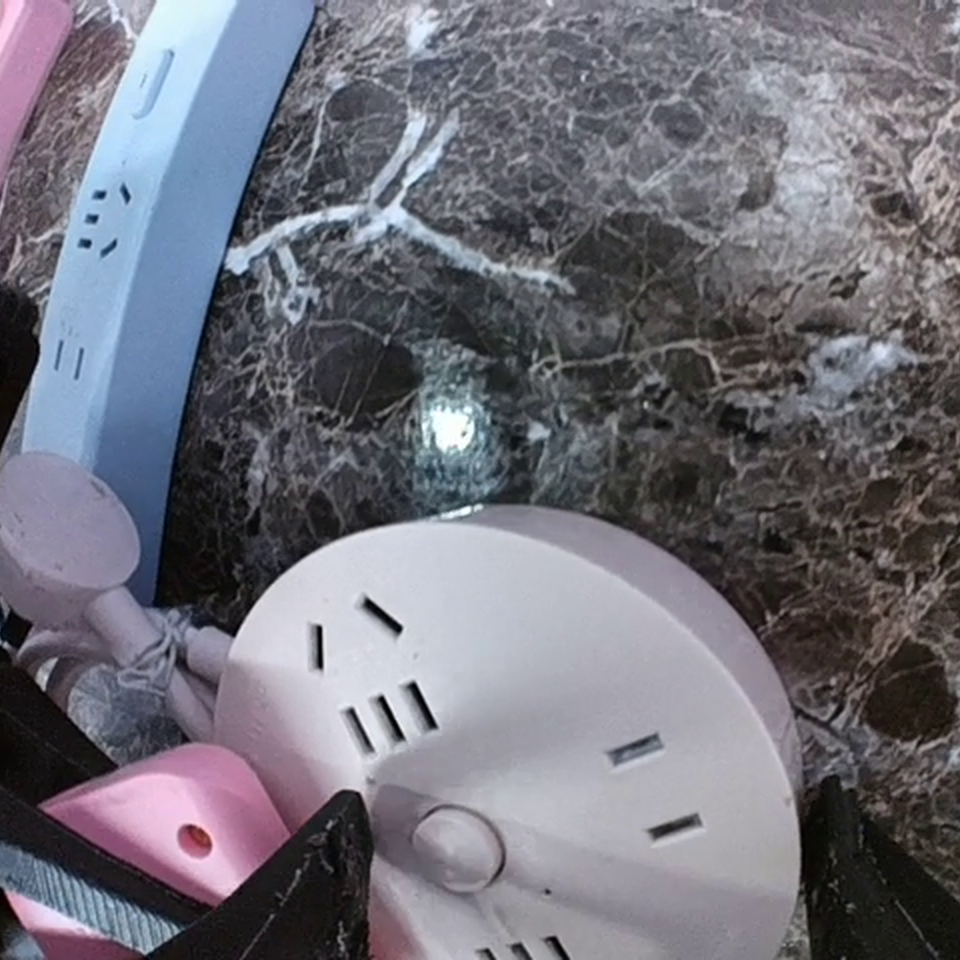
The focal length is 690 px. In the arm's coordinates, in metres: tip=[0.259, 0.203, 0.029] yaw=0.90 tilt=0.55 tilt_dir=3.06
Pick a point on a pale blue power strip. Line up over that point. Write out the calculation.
Pale blue power strip: pixel (177, 149)
Going straight down, the gripper lands at: (586, 828)
Error right in the image ~ -0.094 m
Error up in the image ~ 0.127 m
Image right, in the arm's axes = (cos(yaw), sin(yaw)) = (cos(0.90), sin(0.90)) = (0.622, 0.783)
Image up, in the arm's axes = (-sin(yaw), cos(yaw)) = (-0.783, 0.622)
Move = error right * image right + error up * image up = -0.094 * (0.622, 0.783) + 0.127 * (-0.783, 0.622) = (-0.158, 0.005) m
Target = tip + move = (0.259, 0.203) + (-0.158, 0.005) = (0.101, 0.208) m
Length of the move = sqrt((-0.158)**2 + 0.005**2) = 0.158 m
Lined up already (within 0.02 m)? 0.158 >= 0.02, so no
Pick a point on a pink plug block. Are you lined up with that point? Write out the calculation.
Pink plug block: pixel (187, 815)
Going straight down, the gripper lands at: (586, 828)
Error right in the image ~ -0.048 m
Error up in the image ~ 0.005 m
Image right, in the arm's axes = (cos(yaw), sin(yaw)) = (cos(0.90), sin(0.90)) = (0.622, 0.783)
Image up, in the arm's axes = (-sin(yaw), cos(yaw)) = (-0.783, 0.622)
Move = error right * image right + error up * image up = -0.048 * (0.622, 0.783) + 0.005 * (-0.783, 0.622) = (-0.034, -0.034) m
Target = tip + move = (0.259, 0.203) + (-0.034, -0.034) = (0.225, 0.169) m
Length of the move = sqrt((-0.034)**2 + (-0.034)**2) = 0.048 m
Lined up (within 0.02 m)? 0.048 >= 0.02, so no
